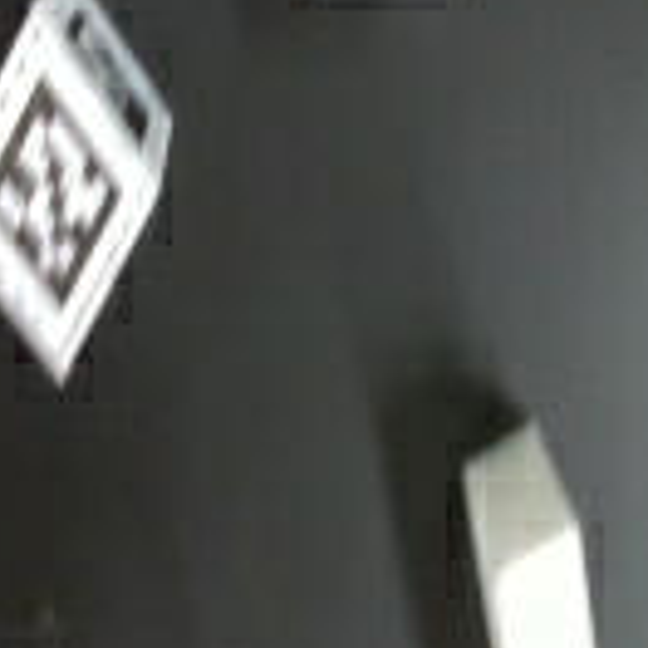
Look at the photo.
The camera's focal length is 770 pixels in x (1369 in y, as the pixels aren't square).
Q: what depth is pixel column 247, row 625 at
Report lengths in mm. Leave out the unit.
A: 218
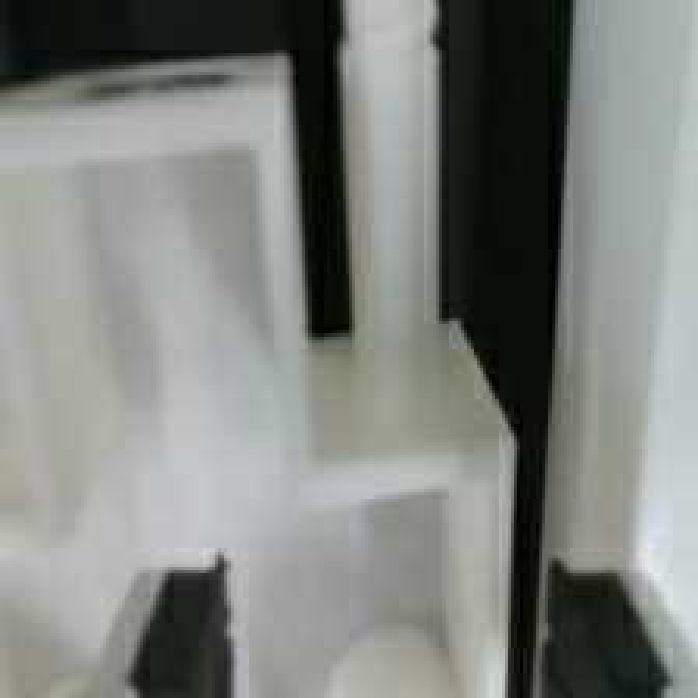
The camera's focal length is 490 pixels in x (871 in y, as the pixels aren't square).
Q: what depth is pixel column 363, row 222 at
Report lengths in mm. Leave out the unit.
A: 88
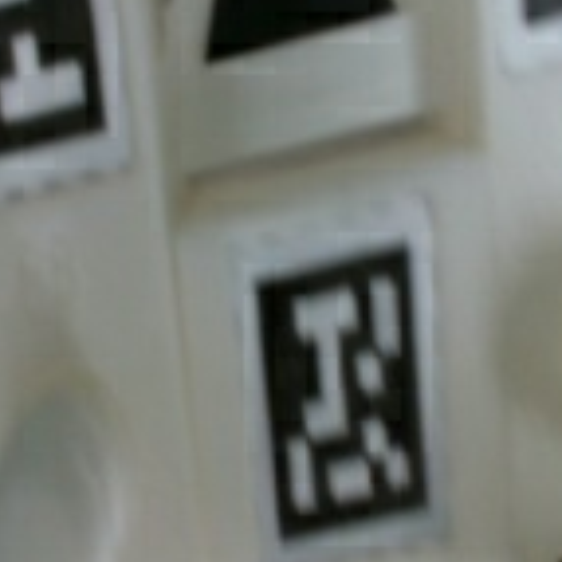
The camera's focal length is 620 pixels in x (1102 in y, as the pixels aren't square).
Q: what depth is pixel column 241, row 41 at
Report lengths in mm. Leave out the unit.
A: 166
